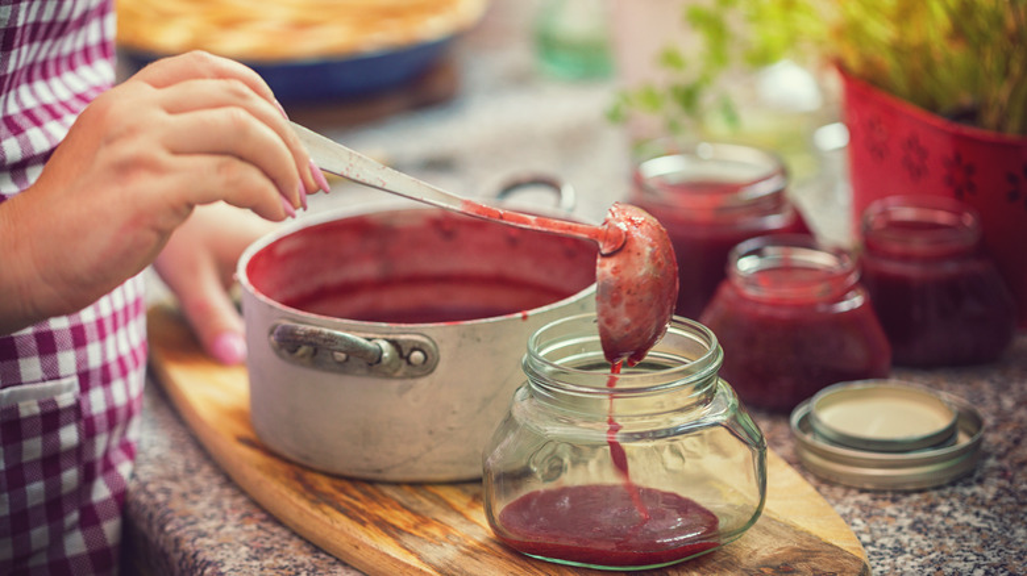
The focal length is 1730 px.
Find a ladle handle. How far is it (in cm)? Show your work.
Pixel: (437, 196)
Endpoints: (292, 128), (619, 249)
Size in pixels = √((619 - 292)² + (249 - 128)²) = 349 px
Real size ≈ 14.1 cm
Distance from the camera = focal length × real size / size in pixels = 1730 × 14.1 / 349 = 69.9 cm
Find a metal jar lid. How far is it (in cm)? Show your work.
Pixel: (890, 460)
Endpoints: (791, 432), (980, 442)
Size in pixels = √((980 - 791)² + (442 - 432)²) = 189 px
Real size ≈ 8.9 cm
Distance from the camera = focal length × real size / size in pixels = 1730 × 8.9 / 189 = 81.5 cm
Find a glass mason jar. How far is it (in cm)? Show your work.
Pixel: (623, 454)
Endpoints: (486, 459), (765, 446)
Size in pixels = √((765 - 486)² + (459 - 446)²) = 279 px
Real size ≈ 11.8 cm
Distance from the camera = focal length × real size / size in pixels = 1730 × 11.8 / 279 = 73.2 cm
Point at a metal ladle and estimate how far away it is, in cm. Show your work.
Pixel: (616, 238)
Endpoints: (292, 128), (674, 301)
Size in pixels = √((674 - 292)² + (301 - 128)²) = 419 px
Real size ≈ 17.4 cm
Distance from the camera = focal length × real size / size in pixels = 1730 × 17.4 / 419 = 71.8 cm
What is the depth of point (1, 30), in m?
0.764
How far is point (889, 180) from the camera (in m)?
0.989
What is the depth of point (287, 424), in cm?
80.9
